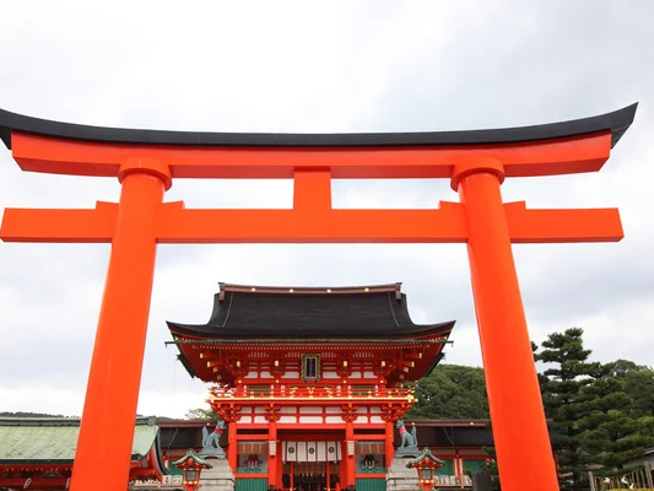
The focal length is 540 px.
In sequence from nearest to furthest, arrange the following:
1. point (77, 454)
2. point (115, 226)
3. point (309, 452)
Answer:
point (77, 454), point (115, 226), point (309, 452)

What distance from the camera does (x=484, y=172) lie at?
228 inches

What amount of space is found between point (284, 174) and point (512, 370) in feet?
10.3

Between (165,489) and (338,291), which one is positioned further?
(338,291)

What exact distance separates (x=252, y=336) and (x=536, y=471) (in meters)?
12.2

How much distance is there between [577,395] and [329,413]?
696cm

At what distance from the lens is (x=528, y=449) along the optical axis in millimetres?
4590

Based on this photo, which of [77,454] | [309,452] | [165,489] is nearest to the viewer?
[77,454]

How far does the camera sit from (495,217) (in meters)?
5.50

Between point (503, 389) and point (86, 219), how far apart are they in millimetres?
4451

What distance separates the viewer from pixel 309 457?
16976mm

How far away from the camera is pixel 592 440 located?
531 inches

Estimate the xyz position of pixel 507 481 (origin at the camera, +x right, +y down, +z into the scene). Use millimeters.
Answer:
(1547, 2028, 4652)

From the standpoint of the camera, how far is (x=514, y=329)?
16.3 ft

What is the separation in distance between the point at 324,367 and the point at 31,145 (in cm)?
1282

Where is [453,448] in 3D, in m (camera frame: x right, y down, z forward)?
(4.37, 7.03, 18.70)

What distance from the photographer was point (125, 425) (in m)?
4.64

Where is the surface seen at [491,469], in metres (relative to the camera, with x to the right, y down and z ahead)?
(4.89, 6.67, 16.12)

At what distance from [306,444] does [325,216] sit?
520 inches

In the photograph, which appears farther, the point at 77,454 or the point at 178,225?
the point at 178,225

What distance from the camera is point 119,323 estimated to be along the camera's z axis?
485 cm

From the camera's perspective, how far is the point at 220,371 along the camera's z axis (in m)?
17.9

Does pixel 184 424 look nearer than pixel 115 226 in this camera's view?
No
